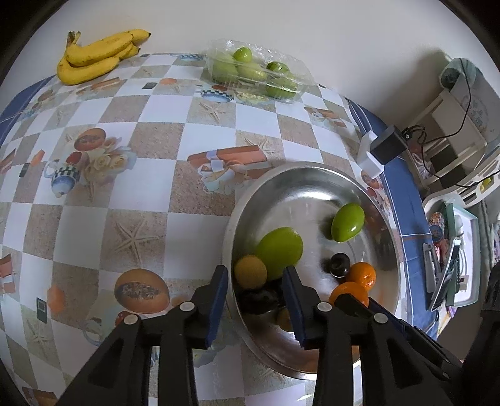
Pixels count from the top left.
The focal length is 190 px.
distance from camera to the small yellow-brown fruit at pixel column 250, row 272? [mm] 139 millimeters.
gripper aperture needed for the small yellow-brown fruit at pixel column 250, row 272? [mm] 24 millimeters.
